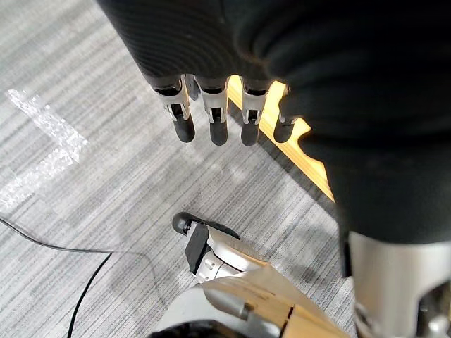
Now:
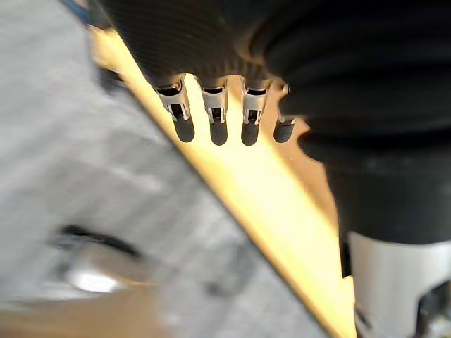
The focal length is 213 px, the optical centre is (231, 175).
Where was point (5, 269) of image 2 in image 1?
[143, 245]
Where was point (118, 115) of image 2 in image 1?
[206, 117]
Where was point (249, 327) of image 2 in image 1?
[344, 311]
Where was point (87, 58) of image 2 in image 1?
hidden
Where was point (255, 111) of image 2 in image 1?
on the gripper
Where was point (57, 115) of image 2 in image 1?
[162, 124]
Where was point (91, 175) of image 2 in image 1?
[191, 171]
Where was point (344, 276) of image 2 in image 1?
on the gripper
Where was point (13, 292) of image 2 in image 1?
[149, 263]
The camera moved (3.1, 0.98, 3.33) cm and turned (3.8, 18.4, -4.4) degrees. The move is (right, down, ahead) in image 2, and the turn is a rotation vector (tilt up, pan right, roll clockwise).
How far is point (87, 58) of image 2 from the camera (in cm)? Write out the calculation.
Match in image 1: hidden, so can't triangulate
Depth ≈ 54.1 cm
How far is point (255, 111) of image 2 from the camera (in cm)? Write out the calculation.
Match in image 1: it moves with the camera, so can't triangulate
Depth ≈ 13.6 cm
